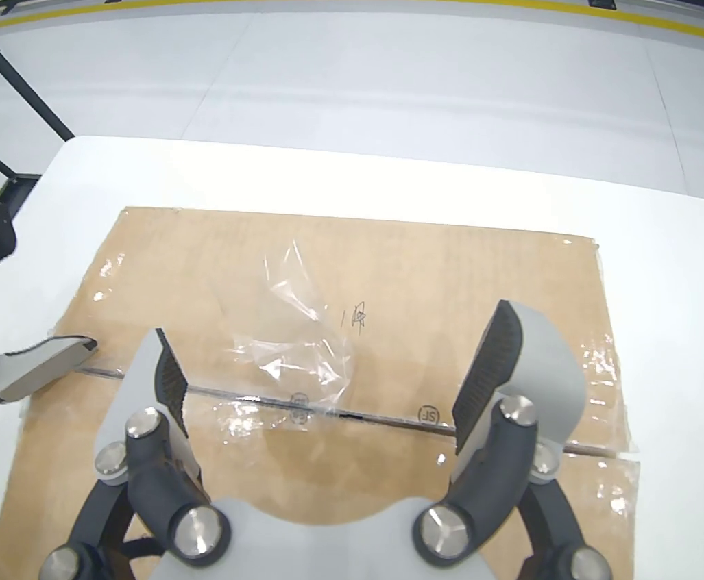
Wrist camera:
Estimate the camera's range to point (406, 246). Round it. 0.2 metres.
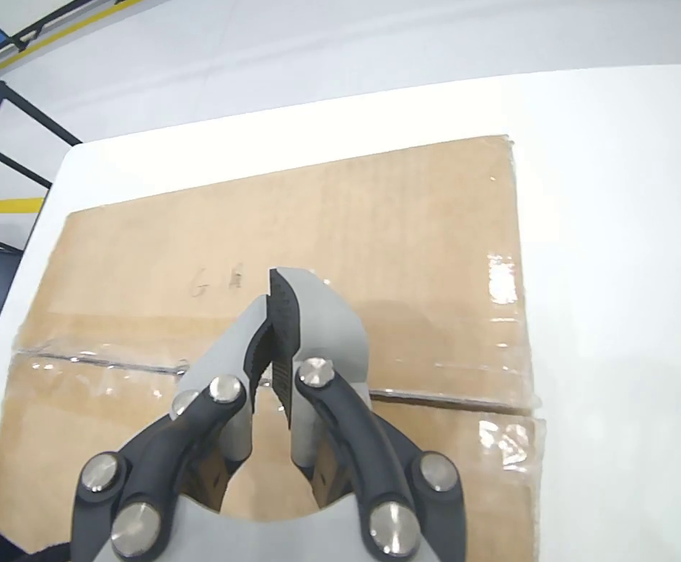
Estimate the camera's range to point (208, 99). Round it. 1.5 metres.
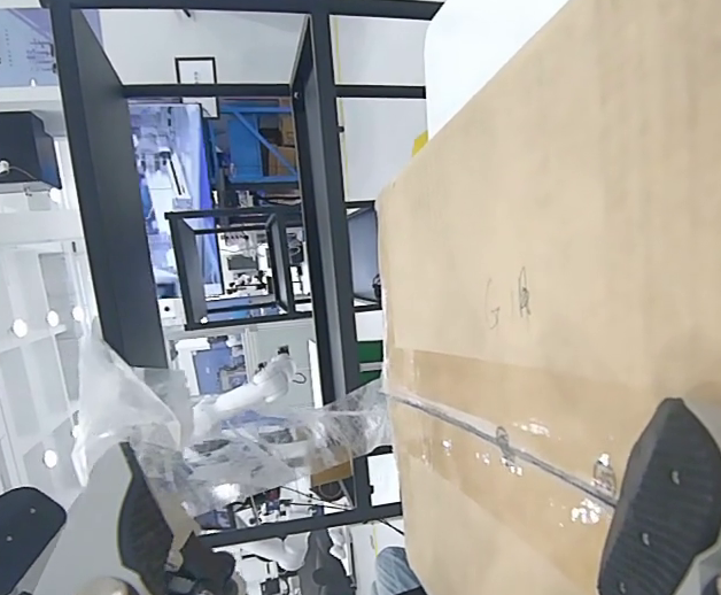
Estimate the camera's range to point (250, 154). Round it. 3.6 metres.
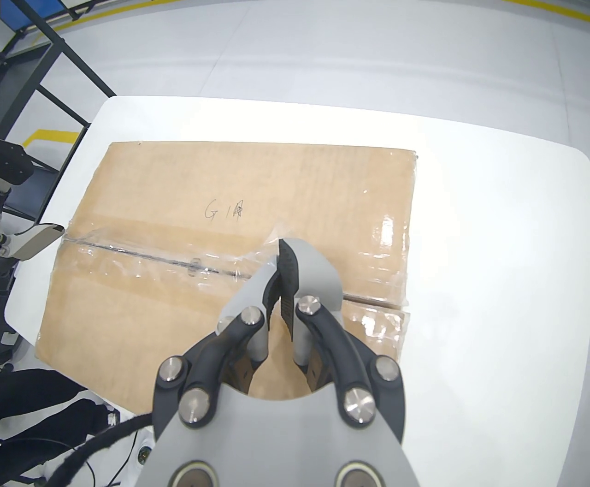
Estimate the camera's range to point (494, 445). Round it. 0.2 metres.
